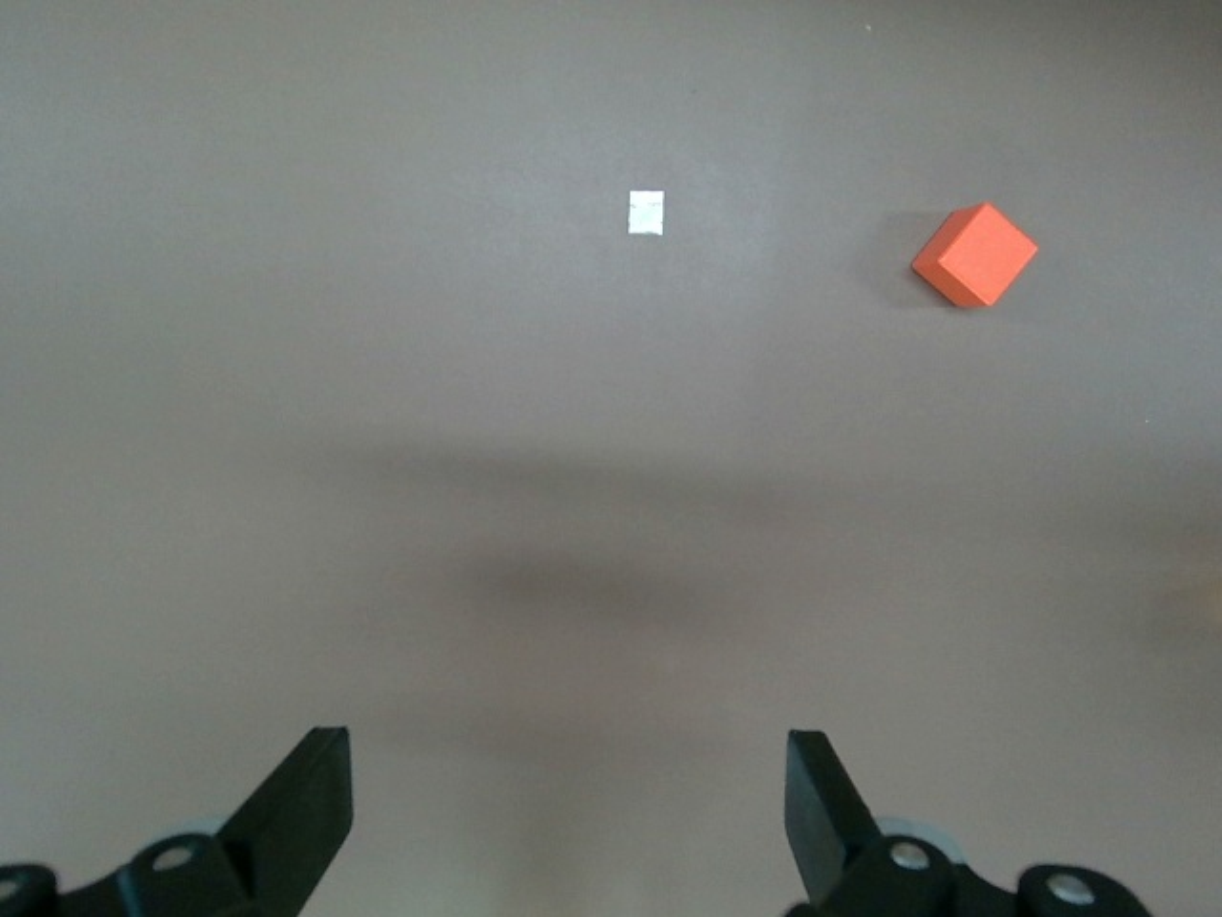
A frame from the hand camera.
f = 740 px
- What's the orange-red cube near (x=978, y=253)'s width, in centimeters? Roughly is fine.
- 6 cm
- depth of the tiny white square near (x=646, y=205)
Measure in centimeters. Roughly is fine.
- 52 cm
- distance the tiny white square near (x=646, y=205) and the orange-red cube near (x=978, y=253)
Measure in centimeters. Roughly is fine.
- 23 cm
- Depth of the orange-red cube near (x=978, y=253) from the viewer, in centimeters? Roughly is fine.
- 49 cm
